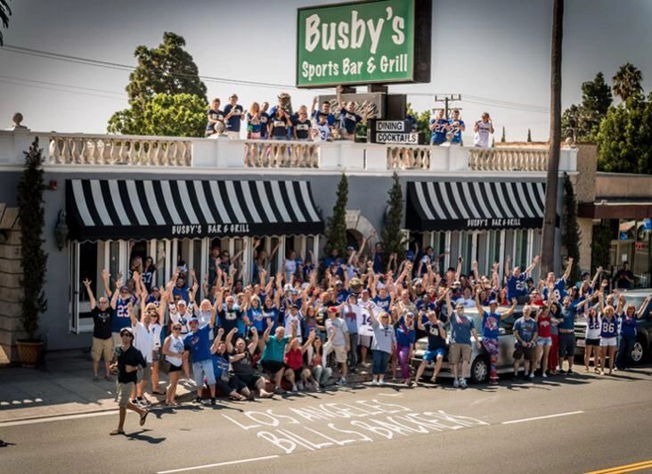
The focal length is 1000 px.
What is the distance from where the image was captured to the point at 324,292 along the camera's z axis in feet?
71.3

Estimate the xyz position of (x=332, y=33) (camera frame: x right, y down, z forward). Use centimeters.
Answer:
(21, -628, 3089)

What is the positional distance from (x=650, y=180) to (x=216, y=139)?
2113cm

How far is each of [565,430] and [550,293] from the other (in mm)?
6535

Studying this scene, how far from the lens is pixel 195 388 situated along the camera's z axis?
62.2ft

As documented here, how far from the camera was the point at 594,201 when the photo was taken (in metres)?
34.3

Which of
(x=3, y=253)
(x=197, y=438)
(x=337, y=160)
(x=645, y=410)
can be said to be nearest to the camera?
(x=197, y=438)

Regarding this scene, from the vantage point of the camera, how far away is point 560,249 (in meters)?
33.1

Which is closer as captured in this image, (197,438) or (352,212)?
(197,438)

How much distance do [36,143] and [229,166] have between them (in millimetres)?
5272

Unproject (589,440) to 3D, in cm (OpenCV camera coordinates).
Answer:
(421, 325, 1600)

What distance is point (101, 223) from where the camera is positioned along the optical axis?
72.1ft

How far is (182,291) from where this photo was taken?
21812 millimetres

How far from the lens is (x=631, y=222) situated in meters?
36.6

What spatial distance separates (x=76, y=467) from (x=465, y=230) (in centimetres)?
1786

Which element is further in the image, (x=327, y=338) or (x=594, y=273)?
(x=594, y=273)

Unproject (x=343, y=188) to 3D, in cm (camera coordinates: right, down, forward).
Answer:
(47, -131, 2703)

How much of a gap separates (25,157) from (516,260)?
1659cm

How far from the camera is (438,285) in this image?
24.5 metres

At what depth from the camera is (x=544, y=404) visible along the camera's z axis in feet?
61.8

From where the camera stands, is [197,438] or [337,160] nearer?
[197,438]

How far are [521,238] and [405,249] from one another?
5.42m

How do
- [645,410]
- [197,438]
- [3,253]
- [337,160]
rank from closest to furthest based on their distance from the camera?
[197,438] < [645,410] < [3,253] < [337,160]
